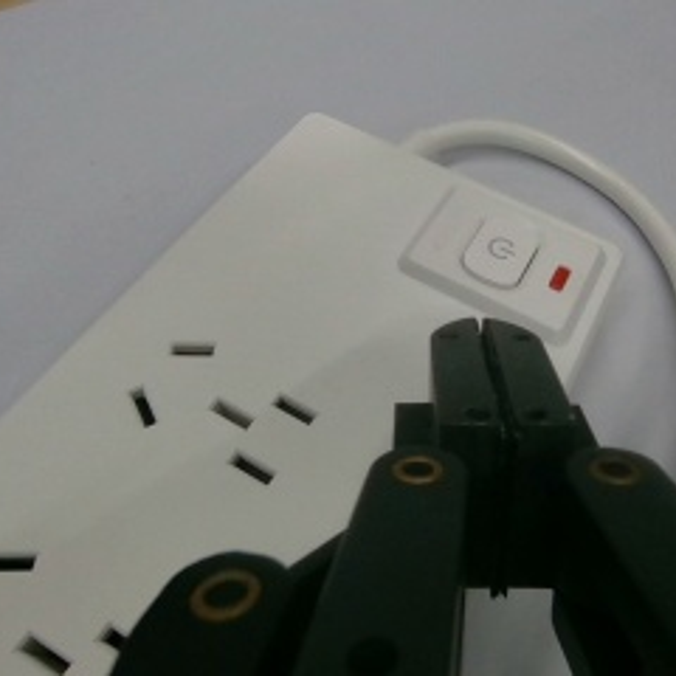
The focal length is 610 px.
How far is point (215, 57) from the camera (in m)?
0.195
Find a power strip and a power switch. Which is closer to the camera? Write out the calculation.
Power strip: at (181, 449), depth ≈ 10.5 cm
Power switch: at (502, 249), depth ≈ 13.0 cm
Comparison: 10.5 < 13.0
Closer: power strip
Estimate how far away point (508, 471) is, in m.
0.078
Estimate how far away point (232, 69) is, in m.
0.193
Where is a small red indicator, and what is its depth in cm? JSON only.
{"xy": [559, 277], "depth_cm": 12.8}
